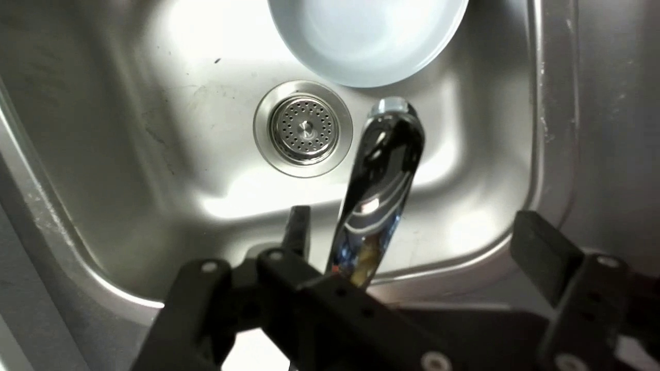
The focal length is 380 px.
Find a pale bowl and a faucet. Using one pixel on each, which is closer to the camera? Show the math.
Pale bowl: pixel (368, 41), depth ≈ 39.7 cm
Faucet: pixel (376, 190), depth ≈ 15.9 cm
Compare the depths: 15.9 < 39.7
Closer to the camera: faucet
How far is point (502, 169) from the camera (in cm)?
35.5
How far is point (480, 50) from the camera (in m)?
0.360
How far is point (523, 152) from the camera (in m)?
0.308
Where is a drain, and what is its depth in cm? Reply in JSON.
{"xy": [303, 129], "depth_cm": 44.5}
